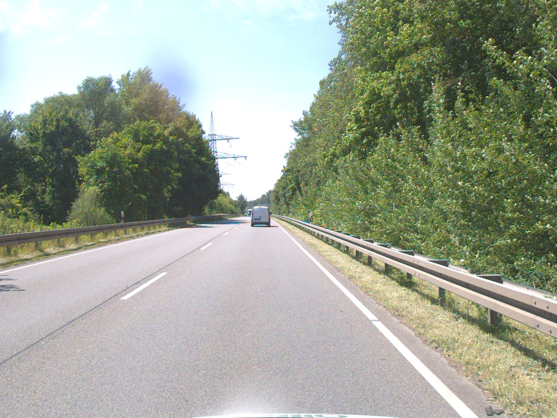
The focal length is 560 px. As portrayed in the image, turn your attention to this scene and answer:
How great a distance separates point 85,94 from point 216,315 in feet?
206

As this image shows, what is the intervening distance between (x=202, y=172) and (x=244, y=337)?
57.1 meters

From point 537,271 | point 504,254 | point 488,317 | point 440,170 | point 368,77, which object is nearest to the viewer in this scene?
point 488,317

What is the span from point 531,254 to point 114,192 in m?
36.3

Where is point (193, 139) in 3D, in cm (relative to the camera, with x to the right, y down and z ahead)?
(-953, -743, 6248)

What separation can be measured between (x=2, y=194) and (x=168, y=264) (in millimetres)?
42544

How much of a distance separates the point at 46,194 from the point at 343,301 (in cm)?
6032

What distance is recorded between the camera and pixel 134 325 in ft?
24.4

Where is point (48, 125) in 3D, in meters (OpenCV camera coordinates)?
(-23.96, -8.31, 58.31)

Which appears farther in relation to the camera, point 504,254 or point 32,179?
point 32,179

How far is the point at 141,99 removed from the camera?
63371 millimetres

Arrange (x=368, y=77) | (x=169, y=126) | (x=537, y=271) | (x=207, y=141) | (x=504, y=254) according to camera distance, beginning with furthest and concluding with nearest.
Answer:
1. (x=207, y=141)
2. (x=169, y=126)
3. (x=368, y=77)
4. (x=504, y=254)
5. (x=537, y=271)

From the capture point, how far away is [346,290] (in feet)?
34.8

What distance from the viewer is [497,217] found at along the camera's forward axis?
11.6 metres

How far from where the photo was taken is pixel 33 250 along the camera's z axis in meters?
18.3

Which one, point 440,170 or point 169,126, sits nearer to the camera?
point 440,170

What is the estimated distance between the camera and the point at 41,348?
20.1 ft

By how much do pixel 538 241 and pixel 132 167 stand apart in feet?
123

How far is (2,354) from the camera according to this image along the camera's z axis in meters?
5.89

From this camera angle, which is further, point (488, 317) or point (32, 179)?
point (32, 179)

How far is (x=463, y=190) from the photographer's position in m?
11.6

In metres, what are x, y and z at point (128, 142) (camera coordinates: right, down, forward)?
(-12.51, -5.23, 46.66)

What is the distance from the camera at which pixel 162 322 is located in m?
7.53
